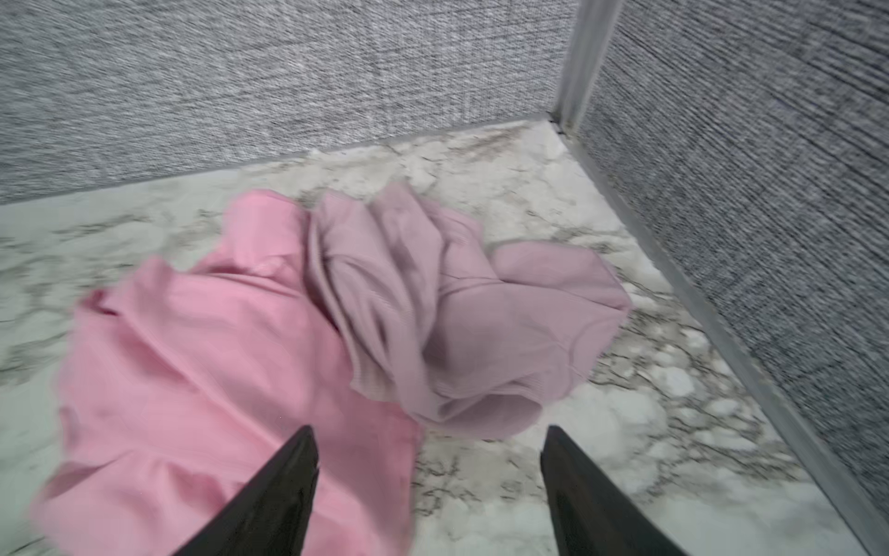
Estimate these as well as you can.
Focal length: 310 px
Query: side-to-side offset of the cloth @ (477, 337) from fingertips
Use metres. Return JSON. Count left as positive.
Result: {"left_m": -0.032}
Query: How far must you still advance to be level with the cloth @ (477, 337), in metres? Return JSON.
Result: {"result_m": 0.104}
